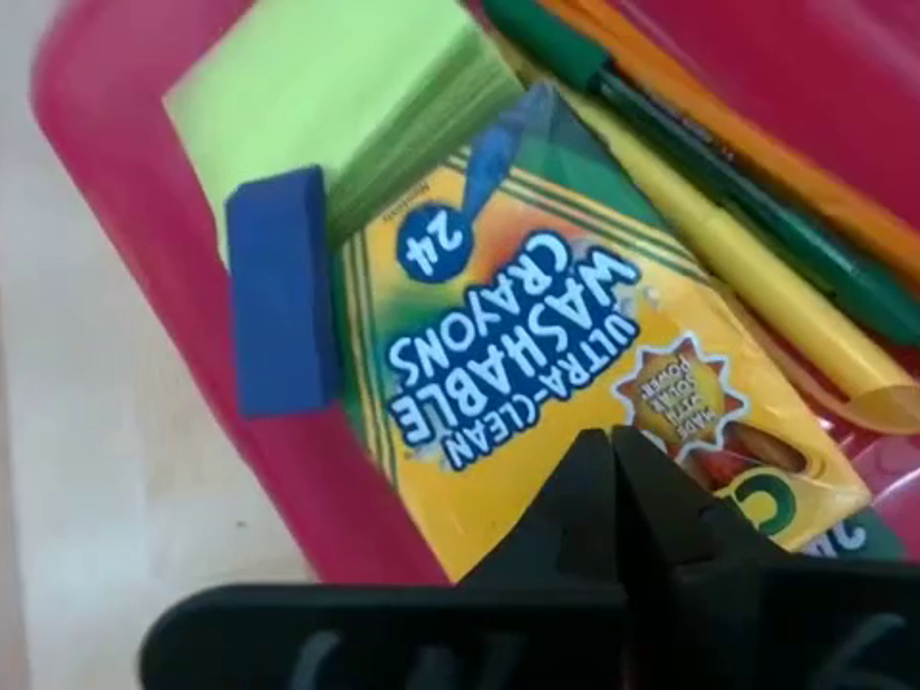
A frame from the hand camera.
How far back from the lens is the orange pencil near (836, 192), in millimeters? 135
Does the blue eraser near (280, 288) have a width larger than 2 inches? no
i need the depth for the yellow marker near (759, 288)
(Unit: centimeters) 13.2
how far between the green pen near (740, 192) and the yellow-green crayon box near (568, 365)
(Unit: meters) 0.056
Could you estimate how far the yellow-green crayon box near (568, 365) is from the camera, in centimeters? 12.1
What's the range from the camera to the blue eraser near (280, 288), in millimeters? 126
